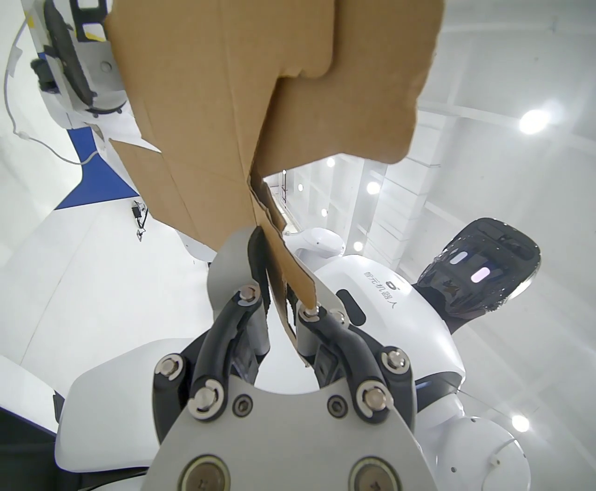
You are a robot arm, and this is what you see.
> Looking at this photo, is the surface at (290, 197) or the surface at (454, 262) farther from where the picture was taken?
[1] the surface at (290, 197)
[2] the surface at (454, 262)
1
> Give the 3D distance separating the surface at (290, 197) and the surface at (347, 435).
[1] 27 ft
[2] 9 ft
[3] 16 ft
1
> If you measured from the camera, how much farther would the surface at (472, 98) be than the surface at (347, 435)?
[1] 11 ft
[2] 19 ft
1
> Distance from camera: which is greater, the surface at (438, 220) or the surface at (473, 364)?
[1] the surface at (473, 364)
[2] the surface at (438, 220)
2
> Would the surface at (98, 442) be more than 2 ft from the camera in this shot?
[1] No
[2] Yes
1
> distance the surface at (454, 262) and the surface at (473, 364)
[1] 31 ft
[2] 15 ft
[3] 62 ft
2
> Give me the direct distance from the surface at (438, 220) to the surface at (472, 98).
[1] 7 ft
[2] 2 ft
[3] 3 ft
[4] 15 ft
1
